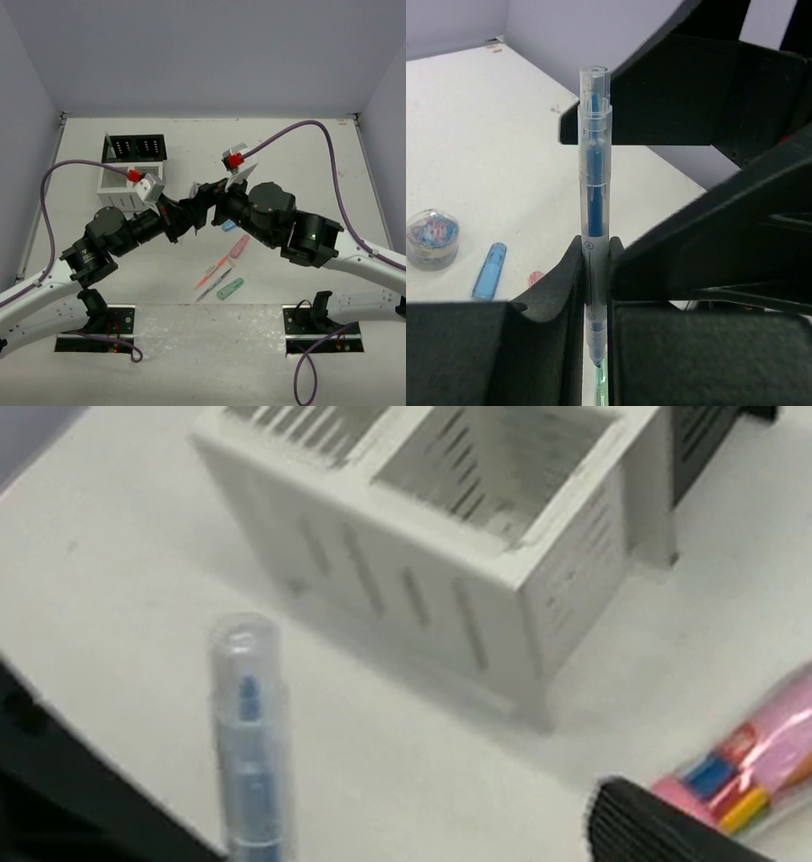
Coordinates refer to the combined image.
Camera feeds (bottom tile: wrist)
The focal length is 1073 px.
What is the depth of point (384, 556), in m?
0.47
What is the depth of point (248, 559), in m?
0.62
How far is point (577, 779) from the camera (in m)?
0.50
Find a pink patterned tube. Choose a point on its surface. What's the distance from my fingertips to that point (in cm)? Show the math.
Where the fingertips would meet: at (293, 787), depth: about 14.9 cm
Pink patterned tube: at (780, 738), depth: about 43.6 cm
Ahead = object depth - fingertip depth = 43.6 - 14.9 = 28.7 cm
Right of the fingertips: about 19.7 cm
Down from the fingertips: about 1.5 cm
Total distance = sqrt(ahead^2 + right^2 + down^2) = sqrt(28.7^2 + 19.7^2 + 1.5^2) = 34.8 cm
